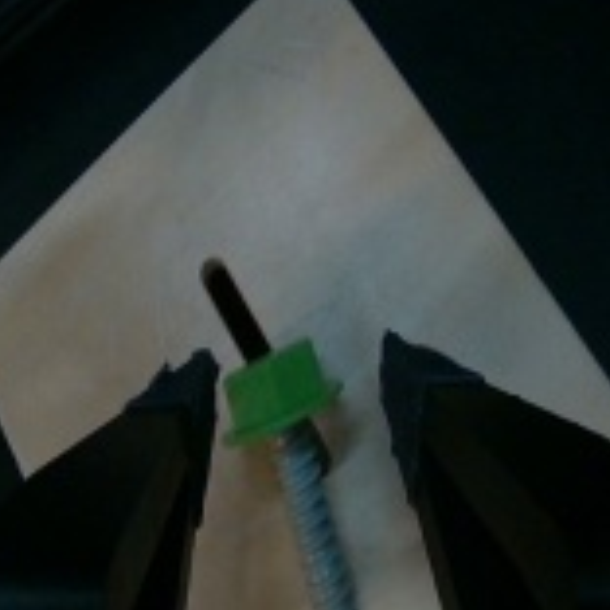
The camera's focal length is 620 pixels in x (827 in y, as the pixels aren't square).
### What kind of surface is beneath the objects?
A flat, pale beige board with a dark area around it

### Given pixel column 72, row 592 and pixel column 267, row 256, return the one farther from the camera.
Pixel column 267, row 256

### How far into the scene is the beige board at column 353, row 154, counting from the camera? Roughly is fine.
272 millimetres

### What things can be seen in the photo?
A green nut-like piece, a dark rod, a threaded metal rod, a pale board and two dark gripper fingers

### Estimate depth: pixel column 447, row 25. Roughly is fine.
310 millimetres

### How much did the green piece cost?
The photo can't tell us its price

